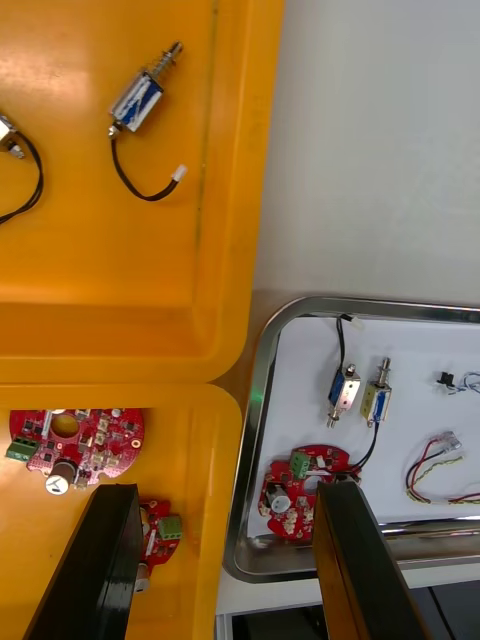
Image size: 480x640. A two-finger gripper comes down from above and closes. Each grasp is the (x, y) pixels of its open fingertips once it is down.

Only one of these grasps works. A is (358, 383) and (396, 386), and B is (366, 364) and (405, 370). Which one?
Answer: A

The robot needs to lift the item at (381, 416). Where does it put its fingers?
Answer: [[359, 385], [392, 404]]

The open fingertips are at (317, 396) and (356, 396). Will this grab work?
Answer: Yes

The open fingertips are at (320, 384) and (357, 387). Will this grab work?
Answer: Yes

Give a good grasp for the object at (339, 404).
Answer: [[312, 389], [362, 392]]

